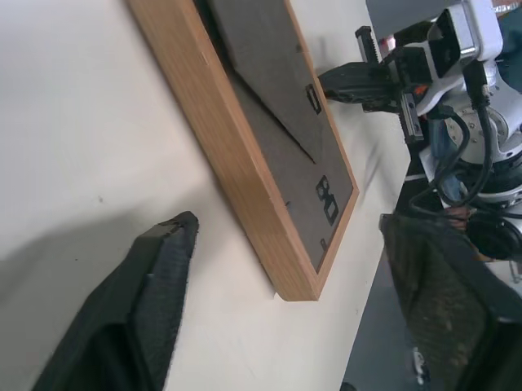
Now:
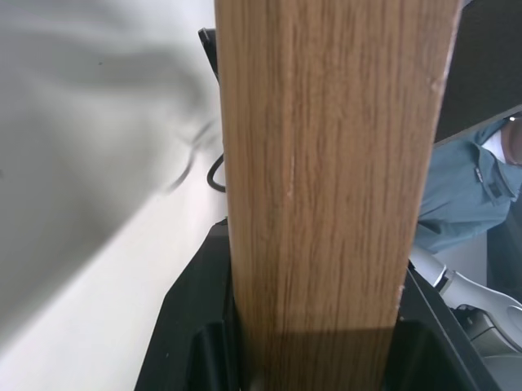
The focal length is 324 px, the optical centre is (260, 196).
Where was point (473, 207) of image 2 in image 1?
out of view
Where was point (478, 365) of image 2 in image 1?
on the gripper
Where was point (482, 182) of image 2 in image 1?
out of view
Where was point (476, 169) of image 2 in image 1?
out of view
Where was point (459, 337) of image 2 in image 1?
on the gripper
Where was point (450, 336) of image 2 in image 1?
on the gripper
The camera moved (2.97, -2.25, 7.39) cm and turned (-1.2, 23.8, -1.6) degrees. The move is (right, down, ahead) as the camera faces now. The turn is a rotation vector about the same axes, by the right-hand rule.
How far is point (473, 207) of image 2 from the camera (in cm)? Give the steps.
In image 1: out of view, so can't triangulate
Depth ≈ 77.1 cm
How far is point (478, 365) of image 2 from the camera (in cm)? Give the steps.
In image 1: it moves with the camera, so can't triangulate
Depth ≈ 5.3 cm
